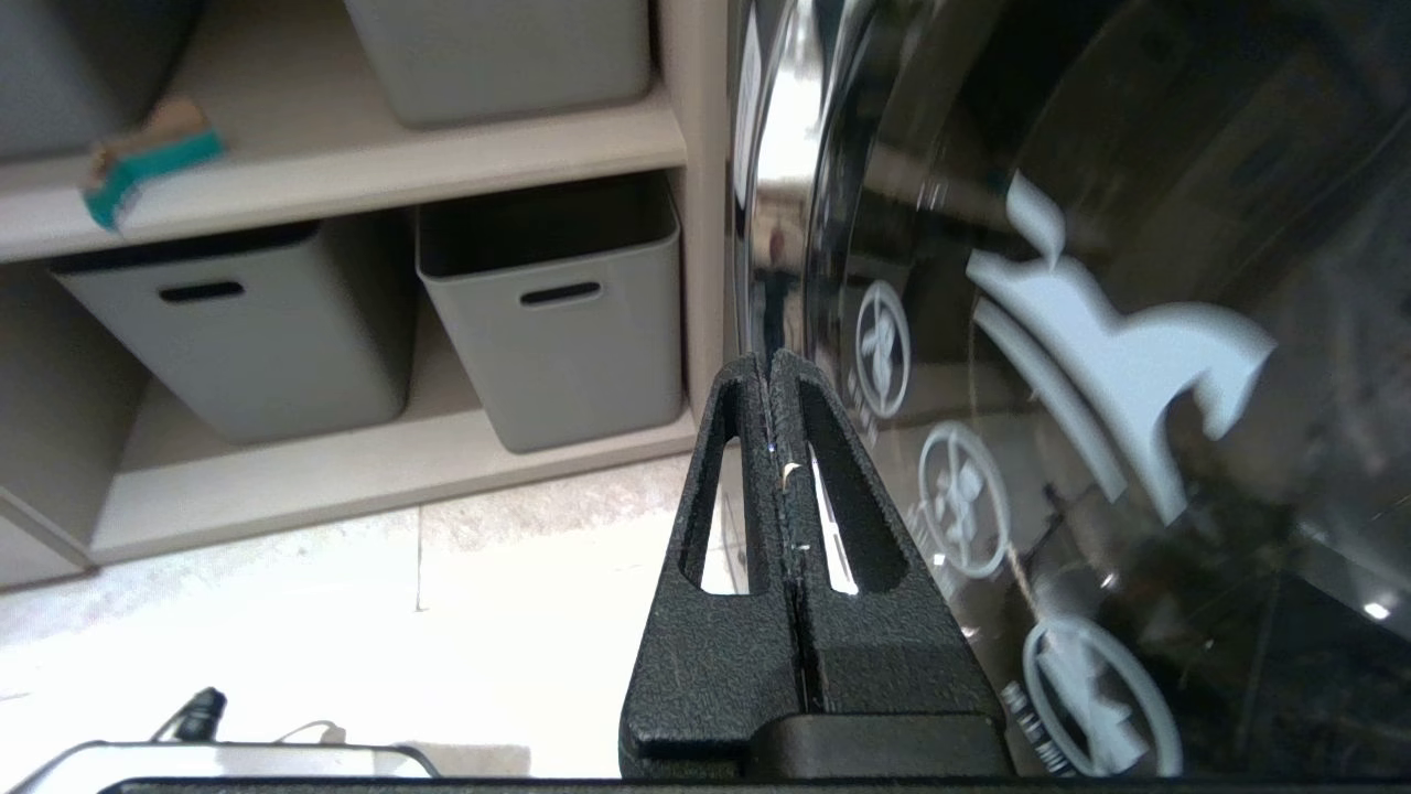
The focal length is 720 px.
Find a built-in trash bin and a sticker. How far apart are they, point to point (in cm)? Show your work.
Built-in trash bin: at (560, 307), depth ≈ 72.1 cm
Sticker: at (957, 470), depth ≈ 25.7 cm
Gap across the image ≈ 26.5 cm
Depth gap = 72.1 - 25.7 = 46.4 cm
Total distance = √(gap across the image² + depth gap²) = √(26.5² + 46.4²) = 53.4 cm
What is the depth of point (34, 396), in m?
0.782
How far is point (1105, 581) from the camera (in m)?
0.195
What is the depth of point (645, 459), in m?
0.938
